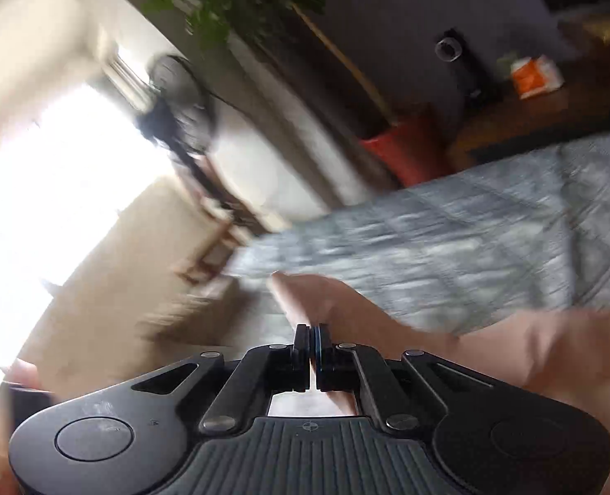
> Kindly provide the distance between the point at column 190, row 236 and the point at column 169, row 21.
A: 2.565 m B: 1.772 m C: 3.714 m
B
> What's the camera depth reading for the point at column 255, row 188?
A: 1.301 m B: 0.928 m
A
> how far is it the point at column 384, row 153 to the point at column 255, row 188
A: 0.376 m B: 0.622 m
B
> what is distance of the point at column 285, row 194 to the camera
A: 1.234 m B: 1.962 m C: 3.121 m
A
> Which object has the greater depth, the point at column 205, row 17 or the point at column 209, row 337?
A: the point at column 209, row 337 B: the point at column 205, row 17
B
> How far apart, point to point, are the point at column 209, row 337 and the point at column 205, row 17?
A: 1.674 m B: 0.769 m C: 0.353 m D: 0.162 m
B
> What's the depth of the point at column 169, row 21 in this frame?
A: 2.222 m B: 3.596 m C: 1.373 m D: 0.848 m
D
